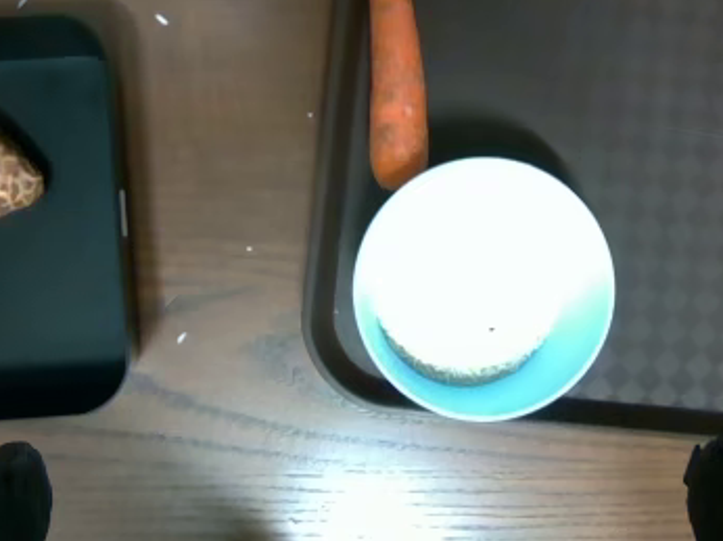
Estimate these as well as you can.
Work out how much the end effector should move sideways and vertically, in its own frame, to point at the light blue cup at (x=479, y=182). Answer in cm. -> right by 5.1, down by 4.5
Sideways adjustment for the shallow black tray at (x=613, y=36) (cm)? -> right by 12.9
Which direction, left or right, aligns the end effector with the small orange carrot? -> right
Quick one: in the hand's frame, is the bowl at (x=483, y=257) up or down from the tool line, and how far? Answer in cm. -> down by 8.7
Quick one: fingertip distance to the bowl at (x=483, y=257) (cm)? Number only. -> 25.3
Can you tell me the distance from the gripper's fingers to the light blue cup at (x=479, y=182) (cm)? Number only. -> 23.7
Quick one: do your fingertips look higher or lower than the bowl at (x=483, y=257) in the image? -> lower
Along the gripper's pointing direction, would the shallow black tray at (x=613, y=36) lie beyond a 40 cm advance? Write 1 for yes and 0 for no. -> 0
